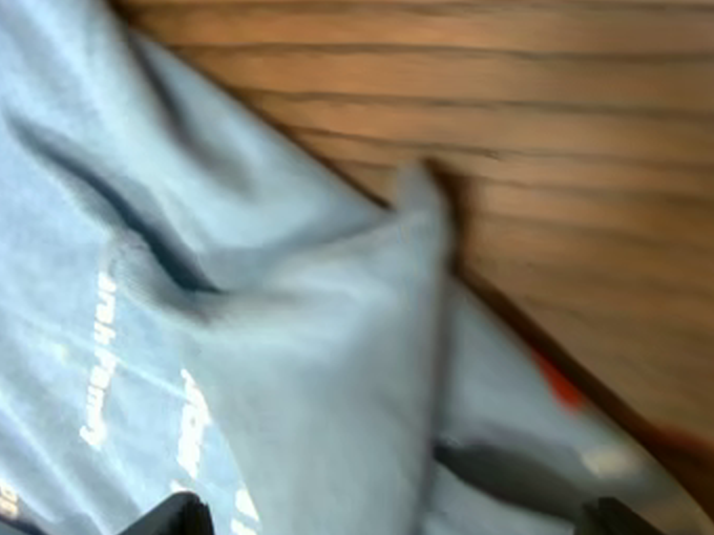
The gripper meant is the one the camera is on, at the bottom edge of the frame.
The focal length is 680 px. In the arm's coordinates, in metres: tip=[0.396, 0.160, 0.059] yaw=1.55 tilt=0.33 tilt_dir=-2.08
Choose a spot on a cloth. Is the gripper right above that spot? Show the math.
Cloth: pixel (82, 313)
Going straight down, the gripper lands at: (474, 365)
Offset right in the picture ≈ -0.111 m
Offset up in the picture ≈ 0.000 m
Picture right, in the arm's axes = (cos(yaw), sin(yaw)) = (cos(1.55), sin(1.55)) = (0.021, 1.000)
Picture up, in the arm's axes = (-sin(yaw), cos(yaw)) = (-1.000, 0.021)
Move = offset right · picture right + offset up · picture up = -0.111 · (0.021, 1.000) + 0.000 · (-1.000, 0.021) = (-0.002, -0.111) m
Goal = tip + move = (0.396, 0.160) + (-0.002, -0.111) = (0.394, 0.049) m
Length of the move = √((-0.002)² + (-0.111)²) = 0.111 m
Lined up (within 0.02 m)? 0.111 ≥ 0.02, so no
